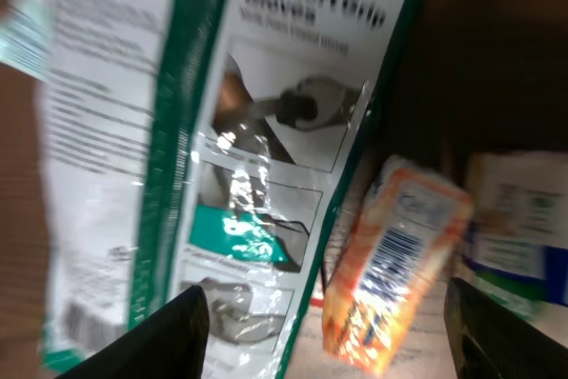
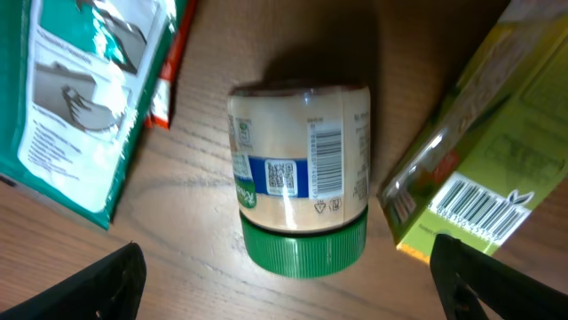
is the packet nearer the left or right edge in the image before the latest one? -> right
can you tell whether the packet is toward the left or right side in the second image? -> left
